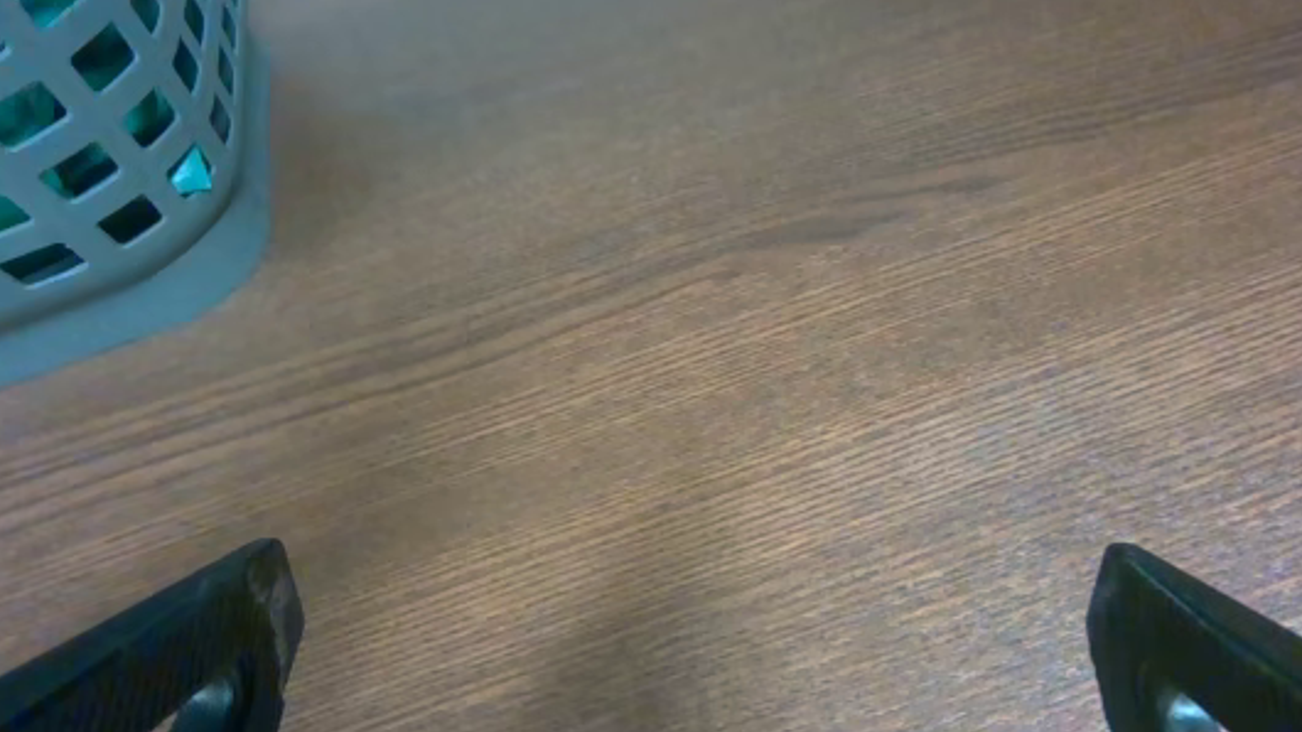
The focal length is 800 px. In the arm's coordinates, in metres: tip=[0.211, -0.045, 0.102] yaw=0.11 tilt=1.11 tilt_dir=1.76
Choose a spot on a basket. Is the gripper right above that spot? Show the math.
Basket: at (89, 74)
Going straight down, the gripper lands: below the picture
Gap right in the picture ≈ -0.186 m
Gap up in the picture ≈ 0.163 m
Picture right, in the arm's axes = (cos(yaw), sin(yaw)) = (cos(0.11), sin(0.11)) = (0.994, 0.110)
Picture up, in the arm's axes = (-sin(yaw), cos(yaw)) = (-0.110, 0.994)
Move = gap right * picture right + gap up * picture up = -0.186 * (0.994, 0.110) + 0.163 * (-0.110, 0.994) = (-0.203, 0.142) m
Goal = tip + move = (0.211, -0.045) + (-0.203, 0.142) = (0.008, 0.097) m
Distance to move = sqrt((-0.203)^2 + 0.142^2) = 0.248 m
Lined up (within 0.02 m)? 0.248 >= 0.02, so no
